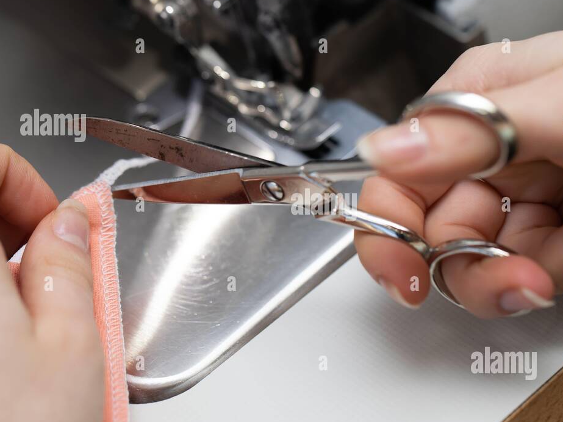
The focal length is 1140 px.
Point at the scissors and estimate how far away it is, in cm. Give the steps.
Location: (302, 177)
Edge pixels: (86, 130), (501, 168)
Size in the image = √((501 - 86)² + (168 - 130)²) = 417 px
Actual size ≈ 11.0 cm
Depth = focal length · actual size / size in the image = 1140 · 11.0 / 417 = 30.1 cm
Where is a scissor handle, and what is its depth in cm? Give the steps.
Location: (418, 243)
Edge pixels: (316, 215), (511, 255)
Size in the image = √((511 - 316)² + (255 - 215)²) = 199 px
Actual size ≈ 5.2 cm
Depth = focal length · actual size / size in the image = 1140 · 5.2 / 199 = 29.8 cm
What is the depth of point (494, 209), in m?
0.323
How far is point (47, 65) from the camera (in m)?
0.424
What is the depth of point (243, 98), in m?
0.379
